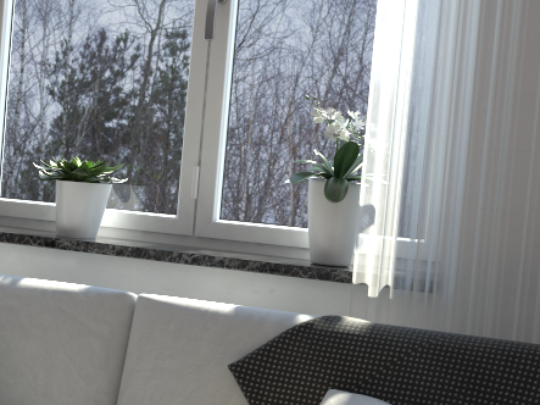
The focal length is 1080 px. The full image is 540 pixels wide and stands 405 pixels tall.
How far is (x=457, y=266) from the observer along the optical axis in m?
2.64

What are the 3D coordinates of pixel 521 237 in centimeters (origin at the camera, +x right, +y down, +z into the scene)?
(58, 8, 257)

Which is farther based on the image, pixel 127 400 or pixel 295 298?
pixel 295 298

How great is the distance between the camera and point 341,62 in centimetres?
305

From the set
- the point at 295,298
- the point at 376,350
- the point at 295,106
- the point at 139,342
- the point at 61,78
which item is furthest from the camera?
the point at 61,78

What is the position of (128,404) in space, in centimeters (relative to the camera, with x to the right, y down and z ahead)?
(-33, 48, 253)

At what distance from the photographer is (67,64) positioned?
332 cm

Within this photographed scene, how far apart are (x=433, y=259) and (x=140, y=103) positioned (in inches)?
42.3

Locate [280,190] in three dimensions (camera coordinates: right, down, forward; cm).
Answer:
(3, -3, 310)

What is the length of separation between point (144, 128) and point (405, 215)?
0.95 m

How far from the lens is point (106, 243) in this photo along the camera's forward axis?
2.97 m

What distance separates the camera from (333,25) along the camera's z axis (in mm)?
3059

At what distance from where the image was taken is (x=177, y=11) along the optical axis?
3209 mm

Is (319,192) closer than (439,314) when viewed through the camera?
No

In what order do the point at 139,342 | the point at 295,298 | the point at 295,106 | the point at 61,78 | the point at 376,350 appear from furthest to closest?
the point at 61,78
the point at 295,106
the point at 295,298
the point at 139,342
the point at 376,350

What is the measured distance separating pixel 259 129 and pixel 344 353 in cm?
92

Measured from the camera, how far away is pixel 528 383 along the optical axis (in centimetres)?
229

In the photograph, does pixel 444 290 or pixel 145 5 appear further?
pixel 145 5

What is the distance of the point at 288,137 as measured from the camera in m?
3.10

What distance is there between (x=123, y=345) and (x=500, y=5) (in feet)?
3.98

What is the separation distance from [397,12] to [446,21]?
0.39ft

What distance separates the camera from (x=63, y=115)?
3.33 metres

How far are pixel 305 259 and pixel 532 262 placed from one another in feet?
2.31
